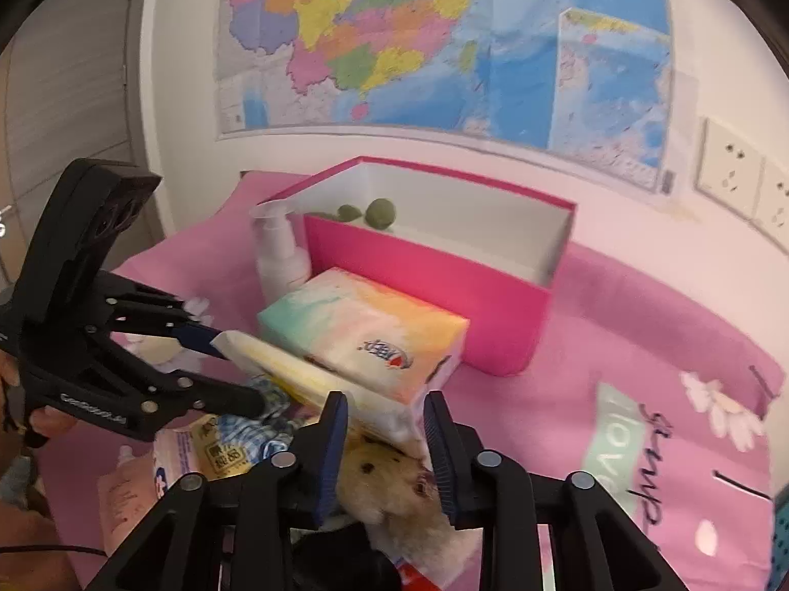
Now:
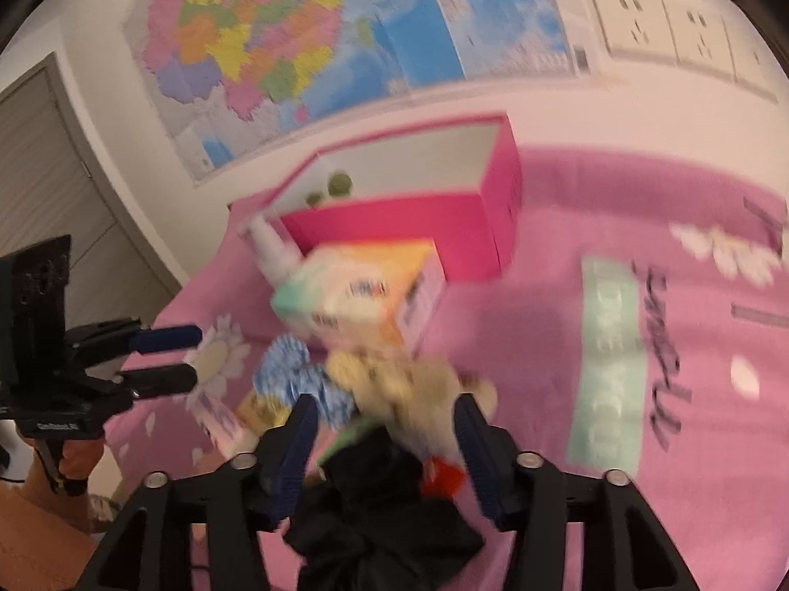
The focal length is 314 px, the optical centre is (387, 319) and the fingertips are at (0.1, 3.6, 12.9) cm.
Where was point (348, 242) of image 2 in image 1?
[369, 278]
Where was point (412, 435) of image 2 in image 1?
[395, 545]
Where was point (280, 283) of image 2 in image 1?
[276, 294]
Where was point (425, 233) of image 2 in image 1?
[463, 308]
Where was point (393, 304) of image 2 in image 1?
[412, 384]
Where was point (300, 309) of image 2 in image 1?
[294, 339]
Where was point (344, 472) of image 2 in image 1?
[308, 568]
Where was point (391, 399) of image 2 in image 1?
[384, 506]
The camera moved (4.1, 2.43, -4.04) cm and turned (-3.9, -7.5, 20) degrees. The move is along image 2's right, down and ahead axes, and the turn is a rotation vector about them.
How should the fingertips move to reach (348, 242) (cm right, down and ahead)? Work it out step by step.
Same point in image 1: (369, 278)
Lens distortion: small
Without the rotation = (369, 278) rotated by (3.9, 7.5, -20) degrees = (393, 258)
Shift in x = 393 - 348 = 45 px
Pixels from centre = 393 - 387 = 6 px
Depth = (focal length * move right - pixels from centre * move ahead) / shift = (314 * 4.1 - 6 * (-4.04)) / 45 = (1287.4 - (-24.24)) / 45 = 1311.64 / 45 = 29.1 cm
Right of the camera ≈ -3.7 cm
Down from the camera ≈ -7.4 cm
Offset = (right, down, depth) - fingertips = (-3.7, -7.4, 29.1) - (0.1, 3.6, 12.9) = (-3.8, -11.0, 16.2) cm
Is that point where the fingertips would close? no
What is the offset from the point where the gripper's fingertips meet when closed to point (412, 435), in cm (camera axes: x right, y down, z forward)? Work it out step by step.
Same point in image 1: (395, 545)
Lens distortion: too large to triangulate
Depth ≈ 16.2 cm
Right of the camera ≈ 1.3 cm
Down from the camera ≈ 6.3 cm
Offset = (right, down, depth) - fingertips = (1.3, 6.3, 16.2) - (0.1, 3.6, 12.9) = (1.2, 2.7, 3.3) cm
Is that point where the fingertips would close? no
